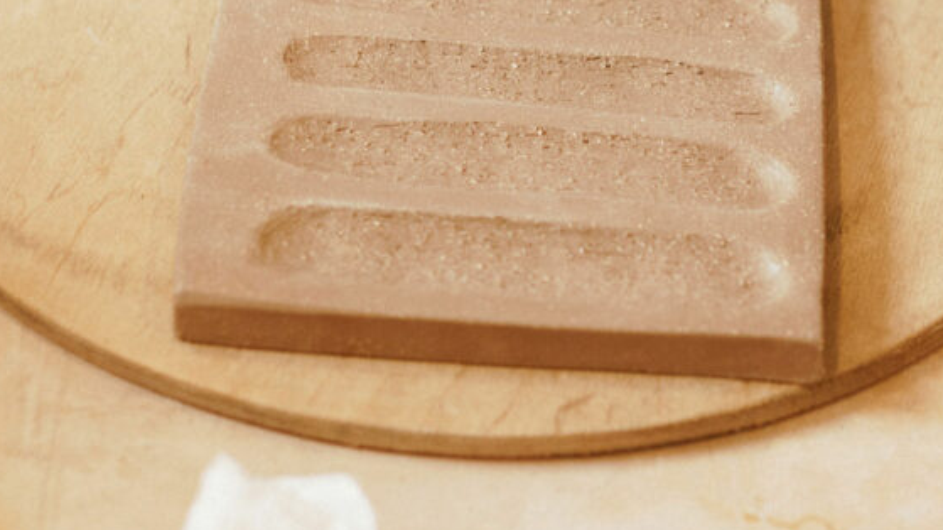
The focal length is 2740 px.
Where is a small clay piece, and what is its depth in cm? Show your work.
Position in the image: (513, 129)
Edge pixels: (199, 110), (820, 140)
Size in pixels = √((820 − 199)² + (140 − 110)²) = 622 px
True size ≈ 14.7 cm
Distance from the camera = focal length × true size / size in pixels = 2740 × 14.7 / 622 = 64.8 cm
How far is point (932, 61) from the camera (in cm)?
68.8
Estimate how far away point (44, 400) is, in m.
0.623
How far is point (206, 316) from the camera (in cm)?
61.7
